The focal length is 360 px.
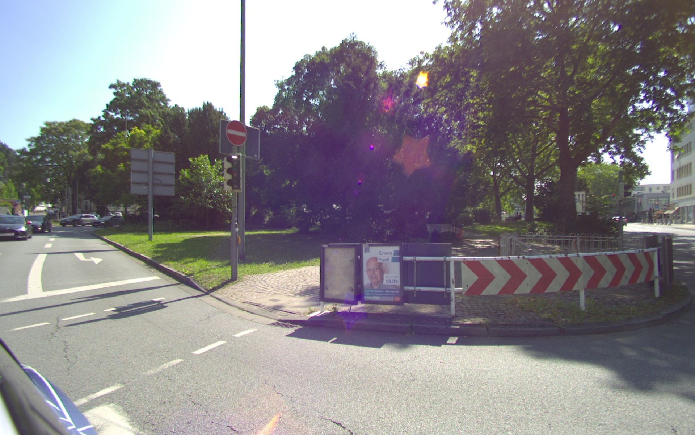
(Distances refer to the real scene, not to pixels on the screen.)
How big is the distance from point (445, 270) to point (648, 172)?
4456cm

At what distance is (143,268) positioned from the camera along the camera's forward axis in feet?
38.9

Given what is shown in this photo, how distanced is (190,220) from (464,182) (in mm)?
31143

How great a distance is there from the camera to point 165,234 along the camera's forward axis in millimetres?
26100

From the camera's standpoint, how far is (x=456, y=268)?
17.6ft

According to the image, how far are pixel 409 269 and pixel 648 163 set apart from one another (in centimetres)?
4531

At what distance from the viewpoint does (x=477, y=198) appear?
19474 millimetres

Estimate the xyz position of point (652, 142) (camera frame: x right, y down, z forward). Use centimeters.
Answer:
(3078, -713, 3587)

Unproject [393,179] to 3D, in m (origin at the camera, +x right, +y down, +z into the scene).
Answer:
(2.59, -1.81, 18.24)

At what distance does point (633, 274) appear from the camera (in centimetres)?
591

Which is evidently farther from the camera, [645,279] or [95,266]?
[95,266]

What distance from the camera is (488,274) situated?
5.29 m

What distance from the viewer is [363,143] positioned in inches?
682

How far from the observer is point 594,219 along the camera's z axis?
17.9 meters

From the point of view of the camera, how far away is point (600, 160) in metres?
38.5

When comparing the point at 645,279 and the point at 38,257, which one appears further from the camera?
the point at 38,257

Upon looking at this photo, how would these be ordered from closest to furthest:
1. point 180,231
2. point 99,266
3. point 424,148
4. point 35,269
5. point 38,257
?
point 35,269, point 99,266, point 38,257, point 424,148, point 180,231

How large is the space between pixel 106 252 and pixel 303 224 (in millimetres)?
13132

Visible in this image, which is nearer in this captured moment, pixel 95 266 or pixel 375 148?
pixel 95 266

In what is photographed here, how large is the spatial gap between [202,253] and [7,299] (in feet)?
24.3

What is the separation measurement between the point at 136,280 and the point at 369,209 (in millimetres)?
11370

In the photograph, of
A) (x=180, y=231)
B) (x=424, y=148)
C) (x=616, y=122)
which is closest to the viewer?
(x=424, y=148)

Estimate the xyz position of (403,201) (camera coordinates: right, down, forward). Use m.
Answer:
(3.20, -0.73, 18.89)
